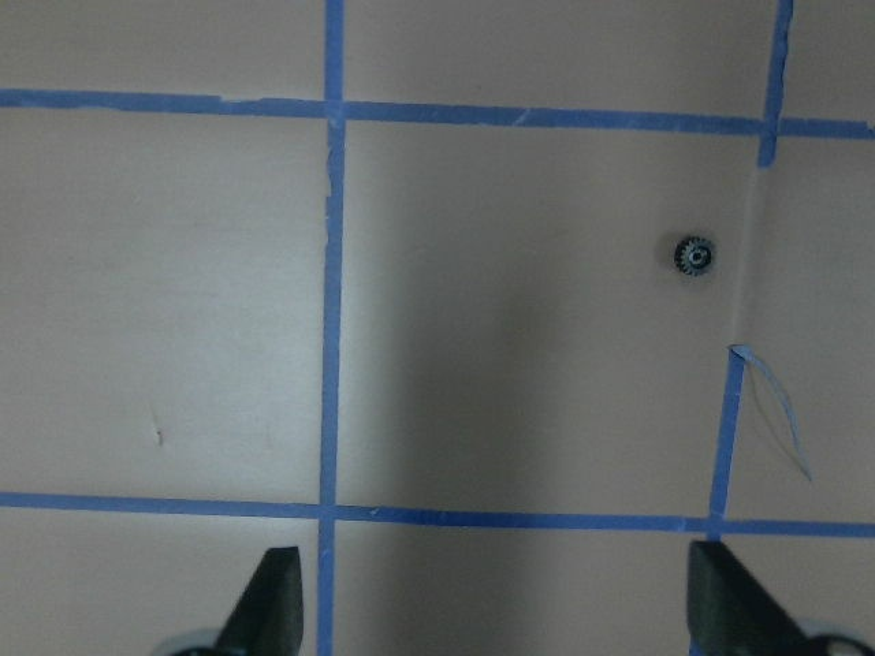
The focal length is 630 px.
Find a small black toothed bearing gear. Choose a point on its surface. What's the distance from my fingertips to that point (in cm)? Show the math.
Where the fingertips would meet: at (490, 557), depth ≈ 16.0 cm
Small black toothed bearing gear: at (693, 252), depth ≈ 34.7 cm
Ahead = object depth - fingertip depth = 34.7 - 16.0 = 18.7 cm
Right of the fingertips ≈ 12.6 cm
Down from the fingertips ≈ -10.0 cm
Straight-line distance = √(ahead² + right² + down²) = √(18.7² + 12.6² + (-10.0)²) = 24.7 cm
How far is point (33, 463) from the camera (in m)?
0.379
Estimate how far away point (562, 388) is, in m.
0.367
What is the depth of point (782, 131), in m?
0.338
